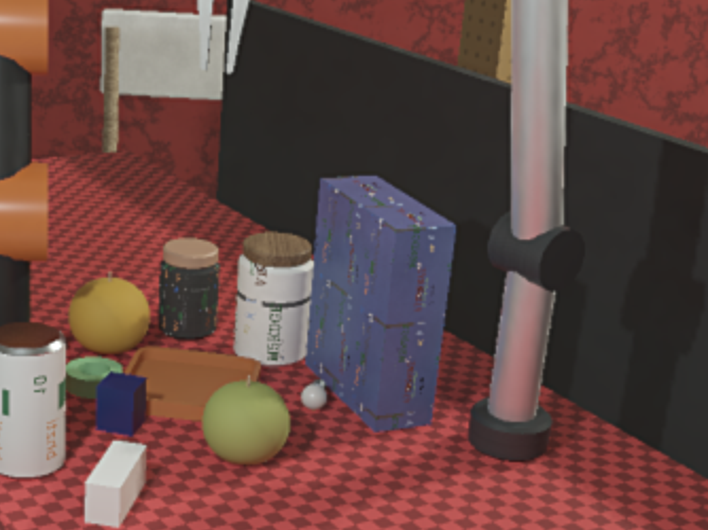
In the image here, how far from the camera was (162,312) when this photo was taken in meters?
1.427

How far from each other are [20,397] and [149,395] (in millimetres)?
216

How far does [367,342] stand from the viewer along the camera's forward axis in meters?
1.263

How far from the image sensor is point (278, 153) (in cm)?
209.2

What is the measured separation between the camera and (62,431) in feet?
3.702

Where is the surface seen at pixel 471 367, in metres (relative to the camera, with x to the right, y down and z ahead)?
(0.125, 0.110, 1.432)

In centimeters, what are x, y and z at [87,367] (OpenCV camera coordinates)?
(-26.4, 10.2, 131.1)

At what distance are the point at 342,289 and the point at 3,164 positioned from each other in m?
0.350

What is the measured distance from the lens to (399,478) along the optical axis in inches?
46.67

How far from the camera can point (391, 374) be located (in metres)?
1.249

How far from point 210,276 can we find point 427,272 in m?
0.286

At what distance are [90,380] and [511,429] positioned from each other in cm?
40.2

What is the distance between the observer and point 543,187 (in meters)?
1.152

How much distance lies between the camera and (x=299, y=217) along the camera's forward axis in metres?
2.065

